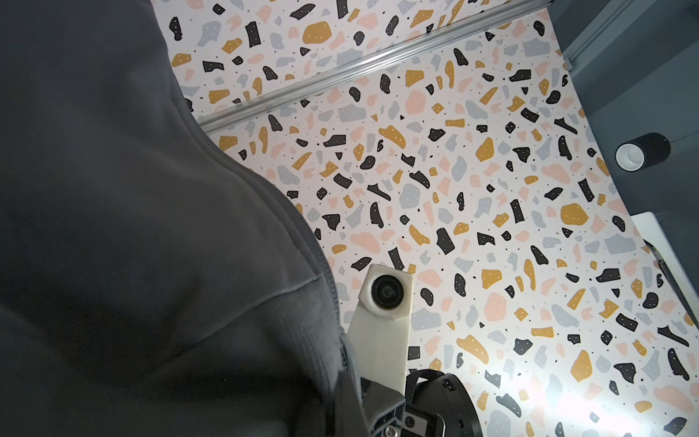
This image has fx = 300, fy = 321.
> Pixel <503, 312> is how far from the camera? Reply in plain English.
In this image, the depth of pixel <503, 312> is roughly 28.0 inches.
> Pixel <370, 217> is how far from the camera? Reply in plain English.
In this image, the depth of pixel <370, 217> is roughly 28.6 inches.
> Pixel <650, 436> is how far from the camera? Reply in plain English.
In this image, the depth of pixel <650, 436> is roughly 26.3 inches.
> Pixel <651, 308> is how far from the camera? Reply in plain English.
In this image, the depth of pixel <651, 308> is roughly 28.8 inches.
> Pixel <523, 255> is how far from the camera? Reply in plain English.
In this image, the depth of pixel <523, 255> is roughly 29.3 inches.
